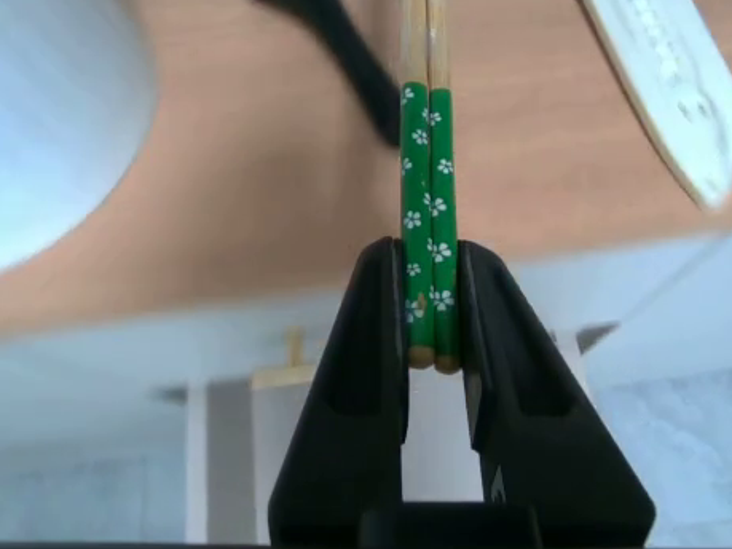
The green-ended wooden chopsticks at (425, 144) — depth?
The camera is 0.130 m from the green-ended wooden chopsticks at (425, 144).
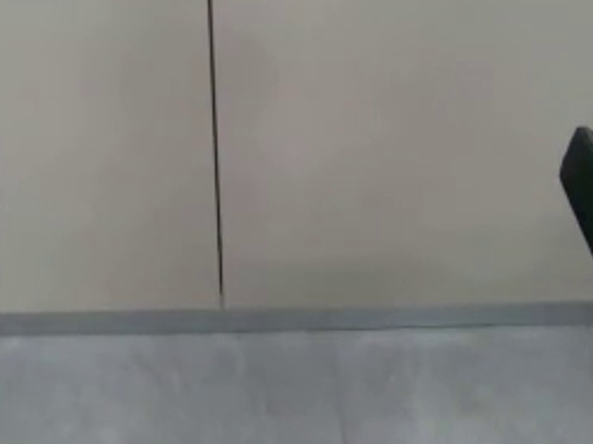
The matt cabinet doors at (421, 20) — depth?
The camera is 0.548 m from the matt cabinet doors at (421, 20).
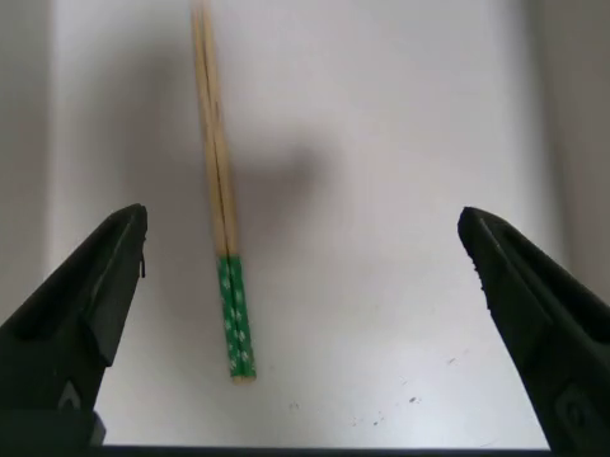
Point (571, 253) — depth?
The camera is 0.259 m from point (571, 253).
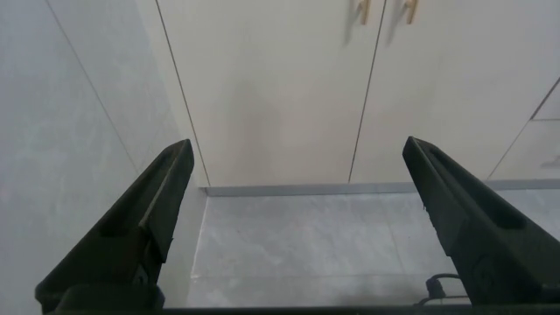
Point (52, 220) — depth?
The camera is 0.322 m from point (52, 220).
